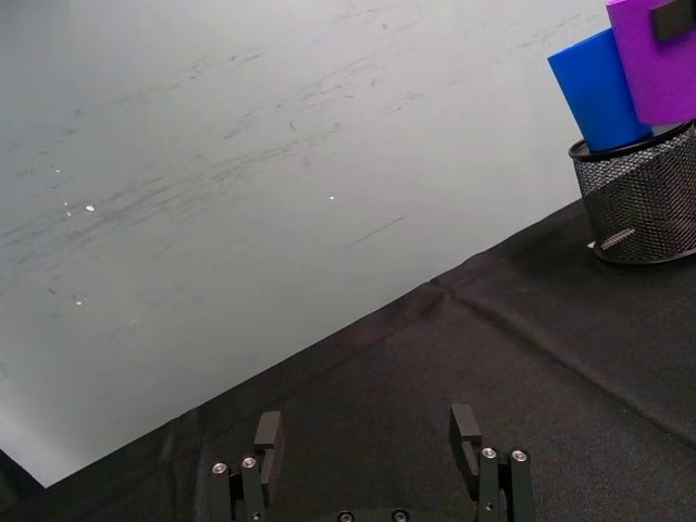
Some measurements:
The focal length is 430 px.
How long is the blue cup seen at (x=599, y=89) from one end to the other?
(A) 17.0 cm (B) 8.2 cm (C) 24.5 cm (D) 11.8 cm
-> (B) 8.2 cm
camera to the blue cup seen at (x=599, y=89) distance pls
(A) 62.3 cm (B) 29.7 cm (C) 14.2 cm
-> (B) 29.7 cm
